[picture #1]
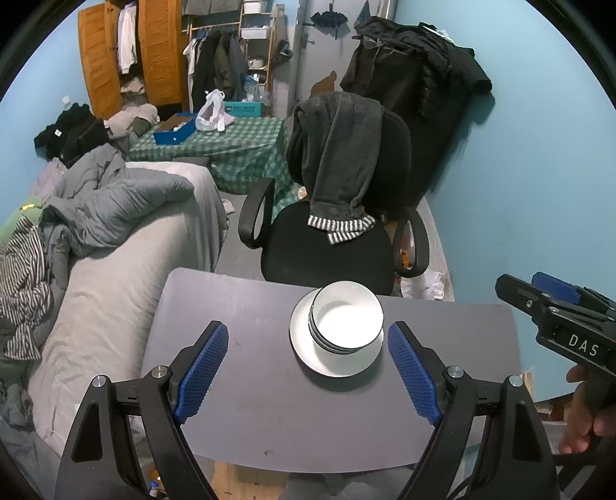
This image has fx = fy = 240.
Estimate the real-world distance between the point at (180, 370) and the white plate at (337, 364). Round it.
13 inches
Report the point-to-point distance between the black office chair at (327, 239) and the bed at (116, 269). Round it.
32 inches
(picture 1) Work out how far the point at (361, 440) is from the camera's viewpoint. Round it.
13 inches
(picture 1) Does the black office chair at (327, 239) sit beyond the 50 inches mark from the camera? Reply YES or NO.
NO
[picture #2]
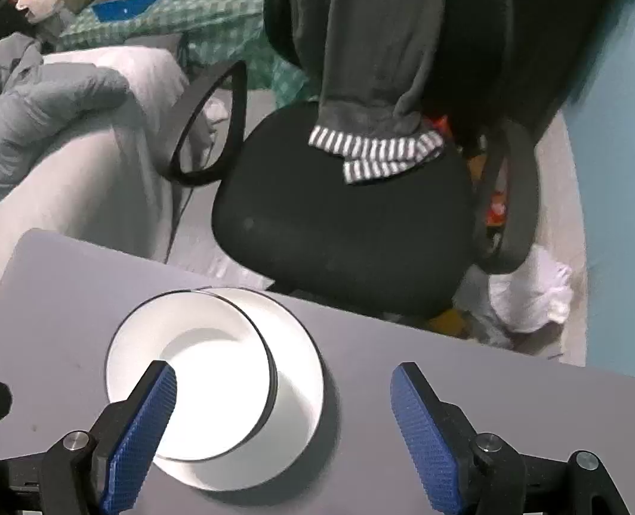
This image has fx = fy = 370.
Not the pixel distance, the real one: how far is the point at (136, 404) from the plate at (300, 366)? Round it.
8 inches
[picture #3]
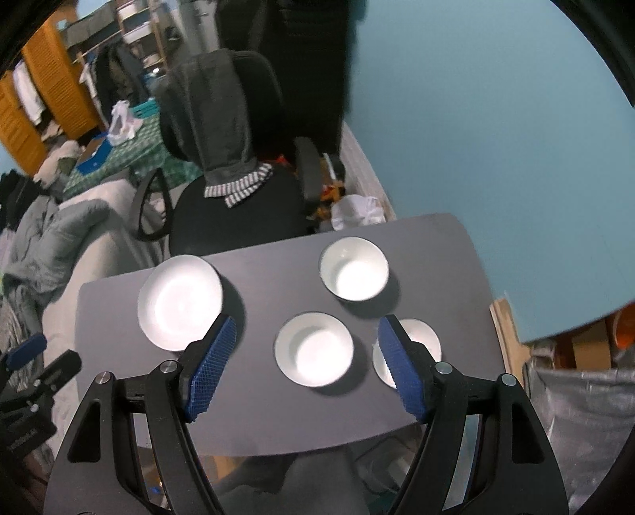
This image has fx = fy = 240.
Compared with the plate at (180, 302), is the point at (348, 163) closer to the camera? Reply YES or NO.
NO
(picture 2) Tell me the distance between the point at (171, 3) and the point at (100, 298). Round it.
53 inches
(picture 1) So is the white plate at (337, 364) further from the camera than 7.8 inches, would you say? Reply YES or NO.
YES
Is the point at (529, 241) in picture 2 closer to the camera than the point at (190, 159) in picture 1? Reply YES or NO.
YES
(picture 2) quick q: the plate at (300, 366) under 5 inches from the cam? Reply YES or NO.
NO
